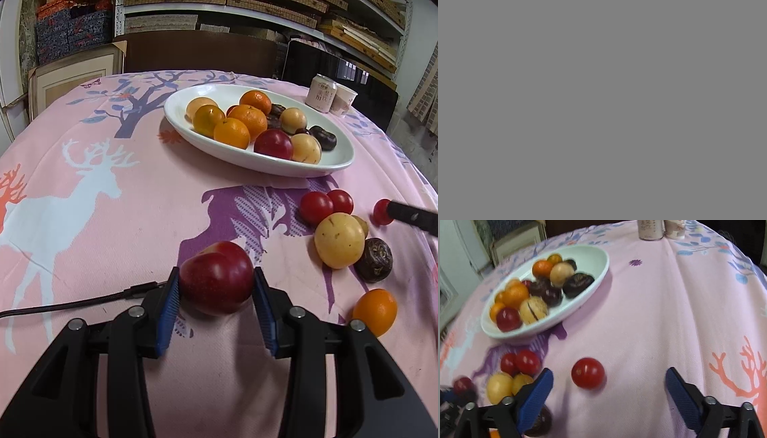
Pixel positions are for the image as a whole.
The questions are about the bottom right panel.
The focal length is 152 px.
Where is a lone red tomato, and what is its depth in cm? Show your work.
Location: (587, 372)
Endpoints: (572, 367), (604, 380)
Size in pixels = √((604 - 572)² + (380 - 367)²) = 35 px
True size ≈ 3.0 cm
Depth = focal length × true size / size in pixels = 152 × 3.0 / 35 = 13.0 cm
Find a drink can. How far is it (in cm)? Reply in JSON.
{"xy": [649, 222], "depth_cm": 28.8}
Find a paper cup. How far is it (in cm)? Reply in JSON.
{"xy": [675, 222], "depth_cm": 27.8}
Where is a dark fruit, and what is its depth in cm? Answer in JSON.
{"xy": [540, 424], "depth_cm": 10.4}
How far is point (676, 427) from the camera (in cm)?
9.4
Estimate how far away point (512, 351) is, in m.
0.18
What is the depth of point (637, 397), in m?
0.12
